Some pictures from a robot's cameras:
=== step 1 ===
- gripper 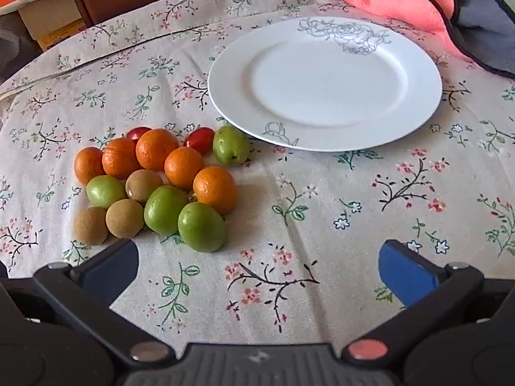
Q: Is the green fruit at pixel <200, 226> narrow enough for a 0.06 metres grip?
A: yes
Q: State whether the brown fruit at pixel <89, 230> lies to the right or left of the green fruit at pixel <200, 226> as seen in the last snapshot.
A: left
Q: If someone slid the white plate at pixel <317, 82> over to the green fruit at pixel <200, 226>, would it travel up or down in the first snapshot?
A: down
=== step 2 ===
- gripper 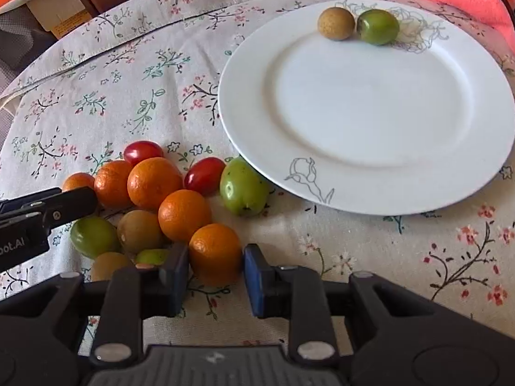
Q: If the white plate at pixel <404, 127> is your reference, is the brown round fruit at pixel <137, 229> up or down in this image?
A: down
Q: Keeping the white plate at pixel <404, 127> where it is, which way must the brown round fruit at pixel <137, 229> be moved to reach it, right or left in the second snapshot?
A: right
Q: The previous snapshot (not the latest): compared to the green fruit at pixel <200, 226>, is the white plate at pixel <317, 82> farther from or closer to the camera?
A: farther
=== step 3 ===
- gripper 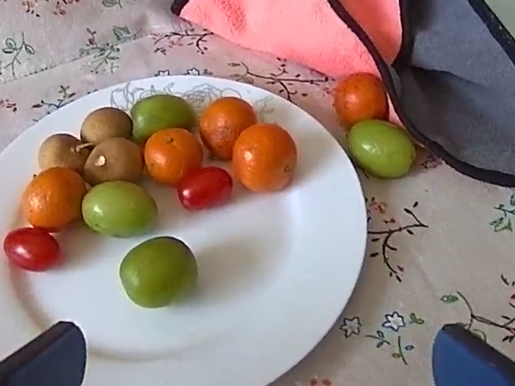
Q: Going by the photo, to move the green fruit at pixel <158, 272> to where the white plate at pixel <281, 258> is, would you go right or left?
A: right
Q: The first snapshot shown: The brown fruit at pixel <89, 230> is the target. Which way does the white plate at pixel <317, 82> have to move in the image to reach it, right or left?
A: left
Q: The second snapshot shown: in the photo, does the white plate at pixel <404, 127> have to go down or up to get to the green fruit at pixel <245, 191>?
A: down
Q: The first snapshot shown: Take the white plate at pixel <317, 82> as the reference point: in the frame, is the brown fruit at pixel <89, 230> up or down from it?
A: down
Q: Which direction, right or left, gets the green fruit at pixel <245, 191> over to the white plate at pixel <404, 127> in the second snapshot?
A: right
